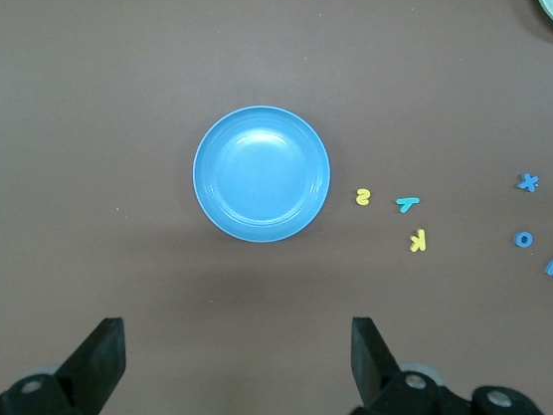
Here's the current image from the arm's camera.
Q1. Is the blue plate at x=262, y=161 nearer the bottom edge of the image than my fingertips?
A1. no

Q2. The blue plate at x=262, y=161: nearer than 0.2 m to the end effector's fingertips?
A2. no

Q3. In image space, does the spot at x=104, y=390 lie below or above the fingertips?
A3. below

